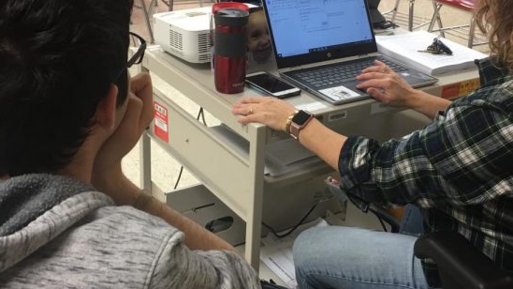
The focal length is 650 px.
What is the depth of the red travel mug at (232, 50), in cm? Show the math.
Endpoints: (230, 7), (229, 94)
True size ≈ 21.1 cm
Size in the image = sqrt((230 - 229)^2 + (94 - 7)^2) = 87 px
Distance = focal length * true size / size in the image = 650 * 21.1 / 87 = 157.6 cm
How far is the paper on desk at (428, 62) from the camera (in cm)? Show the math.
Endpoints: (379, 35), (468, 69)
True size ≈ 28.2 cm
Size in the image = sqrt((468 - 379)^2 + (69 - 35)^2) = 95 px
Distance = focal length * true size / size in the image = 650 * 28.2 / 95 = 192.9 cm
